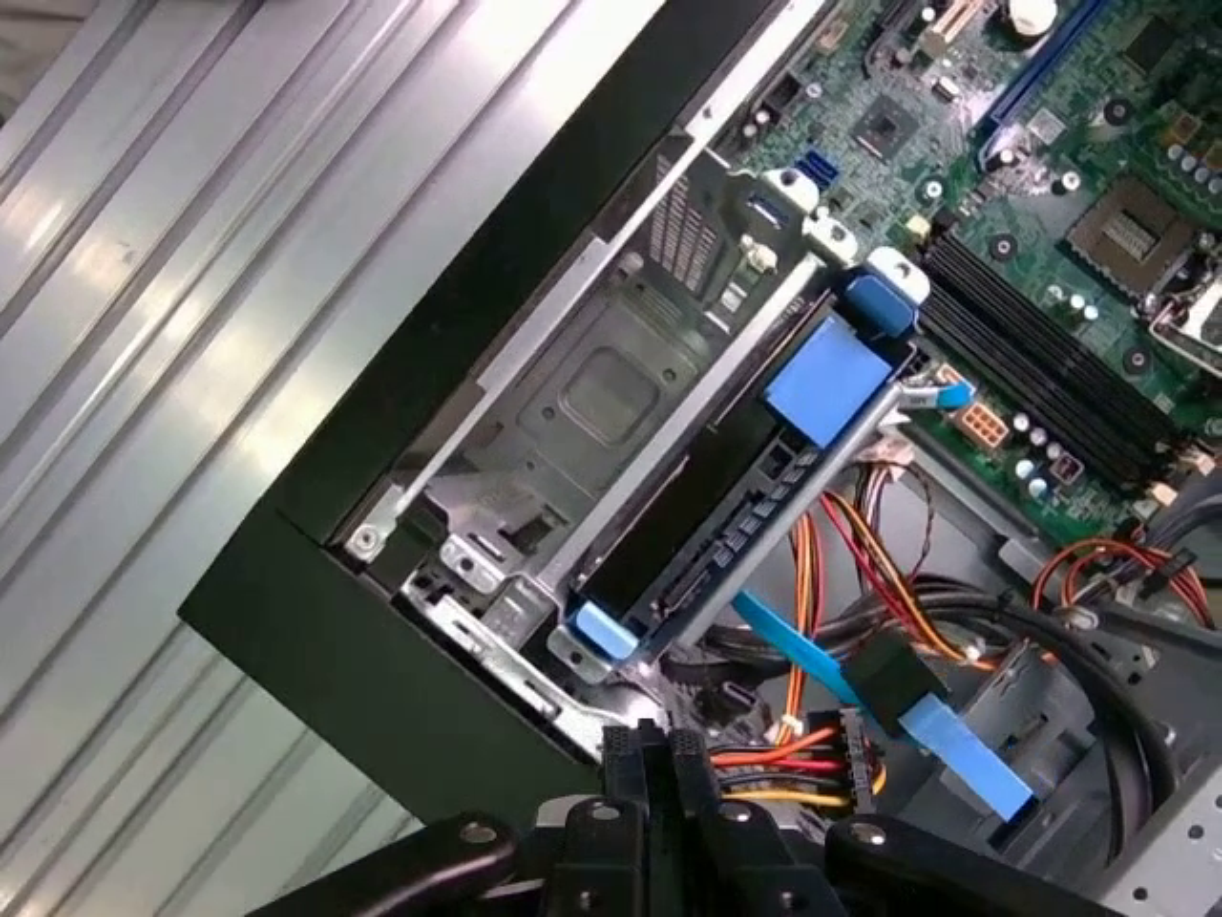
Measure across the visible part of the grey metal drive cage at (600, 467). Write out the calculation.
Physical span ≈ 13.9 cm
Edge pixels: (463, 648), (814, 188)
Span in the image = √((814 − 463)² + (648 − 188)²) = 579 px
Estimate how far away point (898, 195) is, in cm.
32.1
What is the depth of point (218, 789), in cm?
35.7
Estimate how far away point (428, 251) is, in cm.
34.8
